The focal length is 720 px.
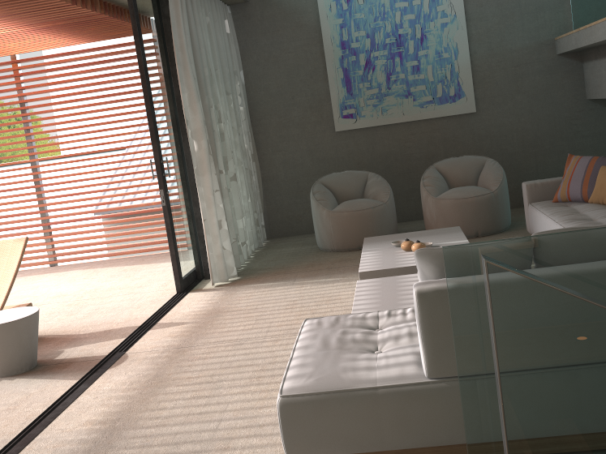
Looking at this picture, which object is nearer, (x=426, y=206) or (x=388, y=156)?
(x=426, y=206)

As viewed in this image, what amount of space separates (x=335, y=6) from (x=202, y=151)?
9.85 feet

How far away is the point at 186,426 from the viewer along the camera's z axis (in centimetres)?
369

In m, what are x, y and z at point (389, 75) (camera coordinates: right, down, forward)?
(1.05, -1.84, 8.62)

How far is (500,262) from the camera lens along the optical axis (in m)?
2.12

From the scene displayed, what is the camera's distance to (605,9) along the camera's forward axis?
701 cm

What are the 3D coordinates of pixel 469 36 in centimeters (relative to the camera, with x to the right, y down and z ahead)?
(199, -228, 846)

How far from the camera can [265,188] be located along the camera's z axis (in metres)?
9.05

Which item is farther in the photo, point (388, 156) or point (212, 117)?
point (388, 156)

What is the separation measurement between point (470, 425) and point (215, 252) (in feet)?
15.3

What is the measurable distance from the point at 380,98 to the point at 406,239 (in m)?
3.23

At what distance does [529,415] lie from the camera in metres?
2.37

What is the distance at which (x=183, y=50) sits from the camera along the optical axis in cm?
656

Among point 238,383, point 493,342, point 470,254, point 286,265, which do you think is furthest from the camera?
point 286,265

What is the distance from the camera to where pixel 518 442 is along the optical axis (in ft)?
7.83

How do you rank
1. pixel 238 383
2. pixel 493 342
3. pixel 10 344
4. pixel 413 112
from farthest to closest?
pixel 413 112 > pixel 10 344 > pixel 238 383 > pixel 493 342

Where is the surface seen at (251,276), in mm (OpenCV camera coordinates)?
(-508, 479, 7068)

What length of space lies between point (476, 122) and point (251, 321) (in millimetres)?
4502

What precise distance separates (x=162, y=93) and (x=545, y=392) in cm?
541

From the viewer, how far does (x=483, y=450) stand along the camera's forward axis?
241 centimetres

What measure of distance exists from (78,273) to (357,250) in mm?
3523

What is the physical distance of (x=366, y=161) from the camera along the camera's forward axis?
348 inches

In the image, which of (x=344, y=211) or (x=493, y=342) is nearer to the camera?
(x=493, y=342)
